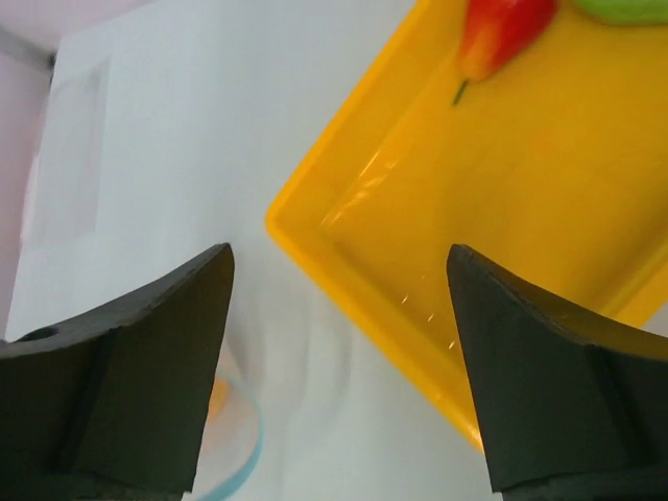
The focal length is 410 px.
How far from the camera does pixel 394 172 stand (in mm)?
394

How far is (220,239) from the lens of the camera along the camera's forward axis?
0.48 meters

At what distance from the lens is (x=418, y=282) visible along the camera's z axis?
1.174 feet

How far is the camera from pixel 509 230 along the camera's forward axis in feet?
1.10

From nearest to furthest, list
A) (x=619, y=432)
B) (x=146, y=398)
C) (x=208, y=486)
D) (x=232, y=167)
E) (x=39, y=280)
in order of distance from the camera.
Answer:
1. (x=619, y=432)
2. (x=146, y=398)
3. (x=208, y=486)
4. (x=232, y=167)
5. (x=39, y=280)

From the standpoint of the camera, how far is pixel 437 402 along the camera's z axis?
10.61 inches

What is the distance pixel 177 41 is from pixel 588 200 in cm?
58.2

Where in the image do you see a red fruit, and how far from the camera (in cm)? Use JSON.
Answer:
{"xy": [501, 31], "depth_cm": 31.3}

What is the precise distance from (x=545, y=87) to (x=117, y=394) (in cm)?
36.7

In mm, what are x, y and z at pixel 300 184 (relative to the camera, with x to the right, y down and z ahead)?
(-38, -44, 363)

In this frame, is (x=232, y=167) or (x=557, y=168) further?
(x=232, y=167)

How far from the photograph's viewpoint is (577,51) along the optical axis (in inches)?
12.82

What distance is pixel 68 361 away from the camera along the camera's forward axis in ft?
0.21

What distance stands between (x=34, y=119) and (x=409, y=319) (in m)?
0.77

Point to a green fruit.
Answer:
(626, 9)

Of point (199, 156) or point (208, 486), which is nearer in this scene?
point (208, 486)

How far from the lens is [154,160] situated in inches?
22.47

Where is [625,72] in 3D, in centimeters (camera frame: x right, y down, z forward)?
(21.4, -12.1, 31.3)

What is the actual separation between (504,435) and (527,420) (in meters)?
0.01
